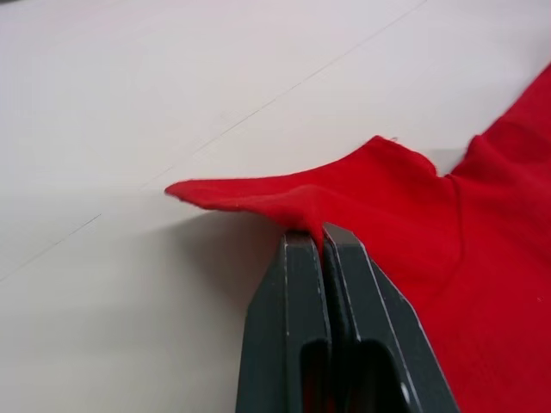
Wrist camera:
| further back: the point at <457, 284> or the point at <405, 181> | The point at <405, 181>. |
| the point at <165, 219> depth | 0.153 m. |
| the point at <403, 209> distance from the point at <92, 229> | 0.137 m. |
